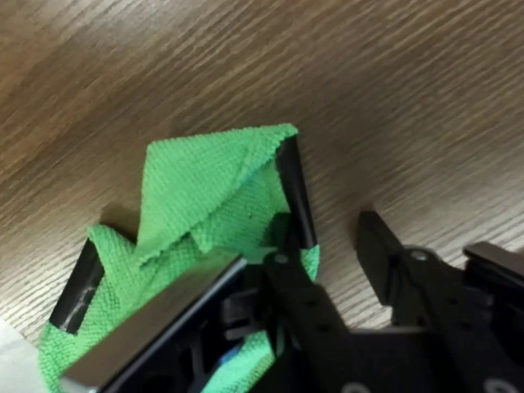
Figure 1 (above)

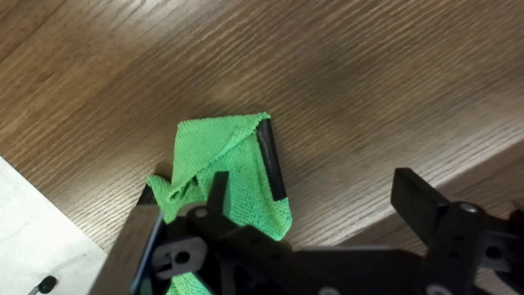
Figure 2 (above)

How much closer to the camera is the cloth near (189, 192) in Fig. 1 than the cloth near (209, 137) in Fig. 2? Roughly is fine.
23 mm
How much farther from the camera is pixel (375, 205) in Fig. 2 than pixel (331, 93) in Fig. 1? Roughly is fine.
53 mm
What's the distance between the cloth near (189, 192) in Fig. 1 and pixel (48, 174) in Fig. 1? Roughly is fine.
65 mm
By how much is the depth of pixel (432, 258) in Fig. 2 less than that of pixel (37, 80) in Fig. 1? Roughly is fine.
63 mm
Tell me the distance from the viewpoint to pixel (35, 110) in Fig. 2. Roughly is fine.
189 mm
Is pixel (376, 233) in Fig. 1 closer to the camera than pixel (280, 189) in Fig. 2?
Yes
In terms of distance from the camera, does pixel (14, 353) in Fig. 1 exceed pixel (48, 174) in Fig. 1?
Yes
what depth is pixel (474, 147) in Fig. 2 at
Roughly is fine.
183 mm
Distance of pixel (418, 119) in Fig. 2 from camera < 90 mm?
No
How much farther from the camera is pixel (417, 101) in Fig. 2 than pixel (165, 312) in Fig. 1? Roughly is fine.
76 mm
